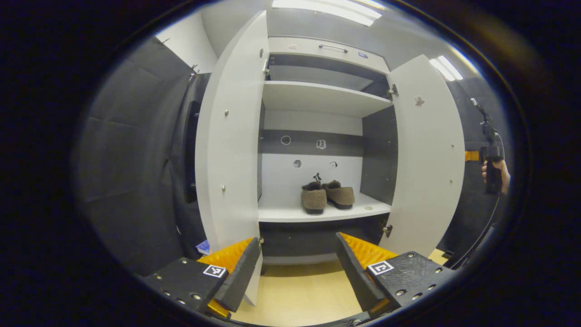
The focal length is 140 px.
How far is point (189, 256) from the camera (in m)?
0.652
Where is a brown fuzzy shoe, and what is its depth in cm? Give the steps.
Pixel: (313, 195)
Edge pixels: (301, 200), (326, 196)
Span in the image = √((326 − 301)² + (200 − 196)²) = 25 px
True span ≈ 8.1 cm
Distance = focal length × true span / span in the image = 140 × 8.1 / 25 = 45.4 cm
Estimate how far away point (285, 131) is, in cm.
64.4
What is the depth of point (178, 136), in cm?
79.8
